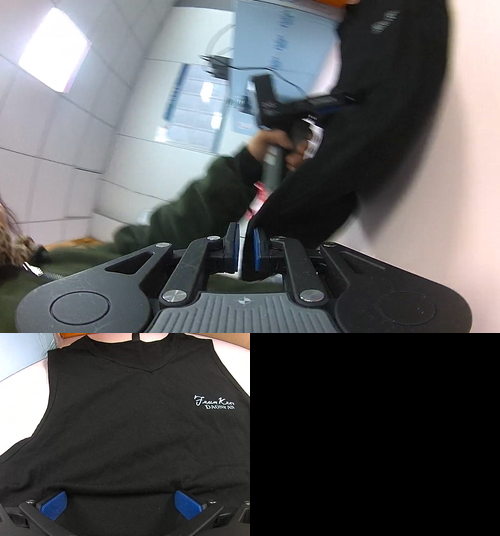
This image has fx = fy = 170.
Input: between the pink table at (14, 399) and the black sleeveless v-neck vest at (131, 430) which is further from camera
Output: It would be the pink table.
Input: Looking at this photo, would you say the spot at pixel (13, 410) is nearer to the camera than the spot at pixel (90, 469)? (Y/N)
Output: N
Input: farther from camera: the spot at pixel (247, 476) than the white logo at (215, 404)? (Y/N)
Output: N
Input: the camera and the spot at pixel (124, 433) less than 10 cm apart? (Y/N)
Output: N
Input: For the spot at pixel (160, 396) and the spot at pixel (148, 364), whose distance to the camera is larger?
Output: The spot at pixel (148, 364) is further.
